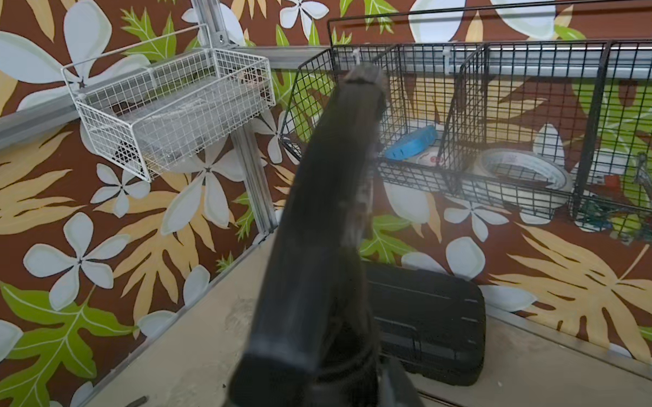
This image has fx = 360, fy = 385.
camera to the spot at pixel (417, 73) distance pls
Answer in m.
Approximately 0.50 metres.

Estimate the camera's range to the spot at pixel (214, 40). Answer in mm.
Approximately 673 millimetres.

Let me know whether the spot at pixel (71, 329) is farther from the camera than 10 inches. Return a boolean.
True

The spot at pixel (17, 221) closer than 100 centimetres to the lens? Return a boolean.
True

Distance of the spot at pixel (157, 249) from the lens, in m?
Approximately 0.71 metres.

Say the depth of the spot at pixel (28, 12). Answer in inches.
Approximately 18 inches.

